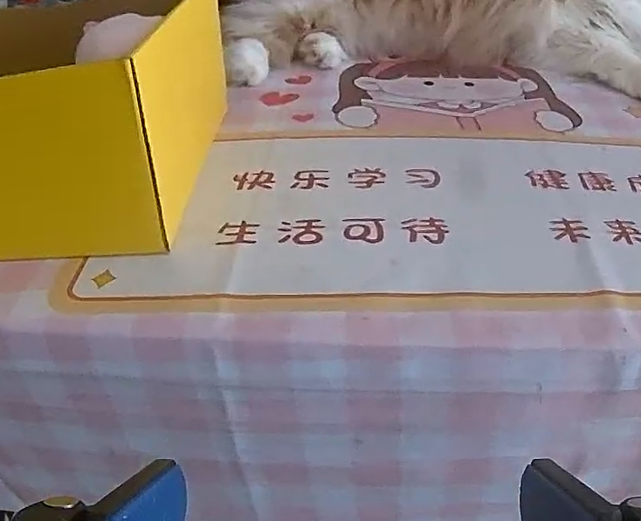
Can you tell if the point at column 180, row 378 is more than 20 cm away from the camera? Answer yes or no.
Yes.
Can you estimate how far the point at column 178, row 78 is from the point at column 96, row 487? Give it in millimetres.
265 mm.
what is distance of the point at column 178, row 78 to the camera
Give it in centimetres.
38.2 cm.
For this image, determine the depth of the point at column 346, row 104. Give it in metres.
0.530 m.
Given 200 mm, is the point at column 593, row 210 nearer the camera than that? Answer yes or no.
No.
